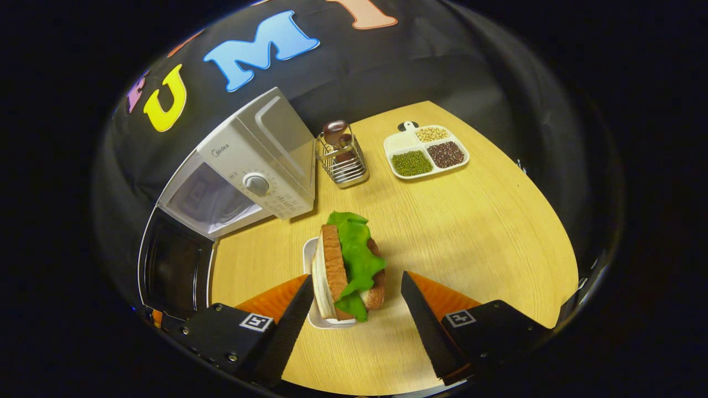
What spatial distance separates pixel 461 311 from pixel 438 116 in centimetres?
49.7

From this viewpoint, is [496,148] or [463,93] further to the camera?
[463,93]

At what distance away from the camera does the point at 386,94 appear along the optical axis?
45.8cm

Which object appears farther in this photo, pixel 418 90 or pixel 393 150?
pixel 418 90

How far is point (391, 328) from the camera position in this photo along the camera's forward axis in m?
0.18

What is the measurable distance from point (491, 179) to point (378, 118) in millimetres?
390

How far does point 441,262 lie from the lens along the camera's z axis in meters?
0.21

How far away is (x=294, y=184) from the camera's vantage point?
0.30 meters

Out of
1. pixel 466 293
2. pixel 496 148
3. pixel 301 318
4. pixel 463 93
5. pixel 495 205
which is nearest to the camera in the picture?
pixel 301 318

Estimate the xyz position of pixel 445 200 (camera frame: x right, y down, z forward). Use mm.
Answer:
(150, -2, 266)

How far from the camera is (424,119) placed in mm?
404

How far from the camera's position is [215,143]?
0.18 meters

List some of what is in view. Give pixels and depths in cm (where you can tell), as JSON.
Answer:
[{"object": "wooden table", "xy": [487, 221], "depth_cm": 21.6}, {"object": "small white tray", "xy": [307, 257]}, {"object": "microwave", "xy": [260, 166], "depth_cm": 23.3}]

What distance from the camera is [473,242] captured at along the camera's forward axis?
8.24 inches

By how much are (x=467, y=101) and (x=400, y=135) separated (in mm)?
371

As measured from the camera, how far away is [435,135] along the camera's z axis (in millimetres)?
328

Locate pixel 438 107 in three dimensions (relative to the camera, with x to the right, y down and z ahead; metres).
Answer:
(0.255, -0.327, 0.421)

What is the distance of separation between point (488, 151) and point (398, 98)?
13.79 inches
